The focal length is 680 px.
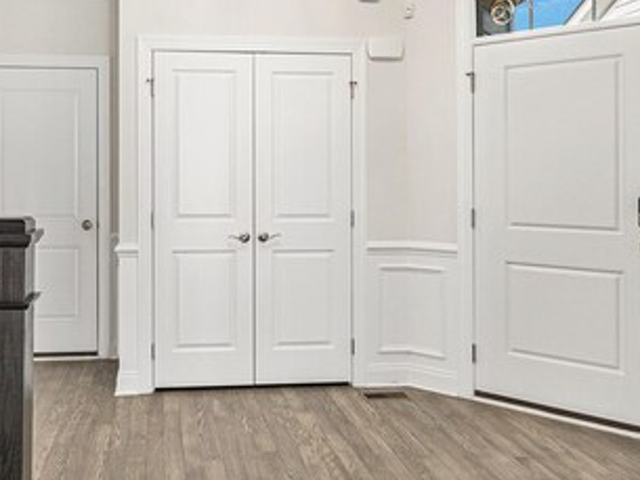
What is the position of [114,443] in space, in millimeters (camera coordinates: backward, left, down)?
(-3101, 950, 933)

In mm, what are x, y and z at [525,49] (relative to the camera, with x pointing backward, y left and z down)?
(-3704, -1058, -1007)

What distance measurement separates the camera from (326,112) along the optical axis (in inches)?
158

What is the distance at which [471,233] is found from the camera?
3.97 m

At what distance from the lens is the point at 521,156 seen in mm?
3766

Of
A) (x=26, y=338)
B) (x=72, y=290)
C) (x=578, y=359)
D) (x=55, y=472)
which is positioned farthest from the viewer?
(x=72, y=290)

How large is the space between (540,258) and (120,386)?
2373 millimetres

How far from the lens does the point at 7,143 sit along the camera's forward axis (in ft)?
13.9

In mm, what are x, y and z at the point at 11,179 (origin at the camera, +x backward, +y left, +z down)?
(-4242, 2030, -397)

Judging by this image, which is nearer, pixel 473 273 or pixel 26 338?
pixel 26 338

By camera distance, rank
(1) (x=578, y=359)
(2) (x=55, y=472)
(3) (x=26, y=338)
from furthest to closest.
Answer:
(1) (x=578, y=359) > (2) (x=55, y=472) > (3) (x=26, y=338)

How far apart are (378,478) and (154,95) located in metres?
2.29

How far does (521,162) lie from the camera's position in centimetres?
377

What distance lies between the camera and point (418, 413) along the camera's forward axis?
12.2 ft

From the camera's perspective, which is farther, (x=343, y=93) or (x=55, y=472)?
(x=343, y=93)

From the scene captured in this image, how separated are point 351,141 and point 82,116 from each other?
5.87 ft

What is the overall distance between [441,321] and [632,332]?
97 cm

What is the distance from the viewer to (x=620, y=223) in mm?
3529

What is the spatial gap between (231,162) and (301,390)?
4.52 ft

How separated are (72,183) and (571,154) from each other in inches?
117

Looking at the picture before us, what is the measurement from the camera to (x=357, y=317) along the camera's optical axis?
163 inches

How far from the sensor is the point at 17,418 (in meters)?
1.48
